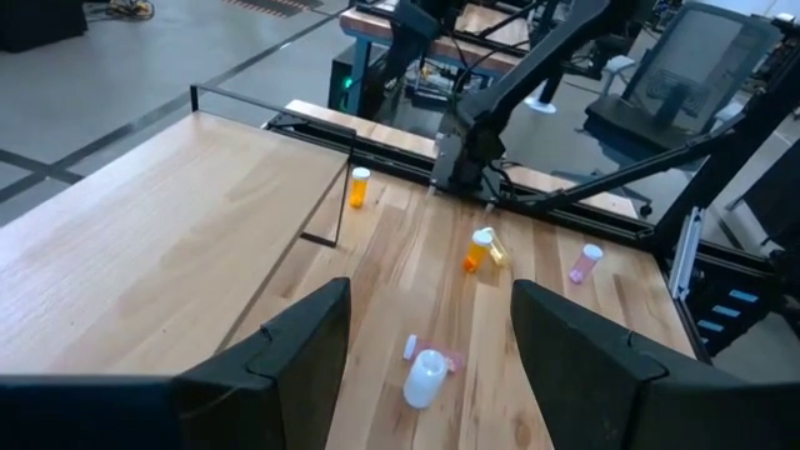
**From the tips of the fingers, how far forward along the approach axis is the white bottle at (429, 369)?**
0.220 m

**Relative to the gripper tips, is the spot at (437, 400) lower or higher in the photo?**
lower

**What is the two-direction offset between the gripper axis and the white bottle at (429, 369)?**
right: 0.015 m and down: 0.203 m

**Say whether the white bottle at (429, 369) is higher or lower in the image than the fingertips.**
lower

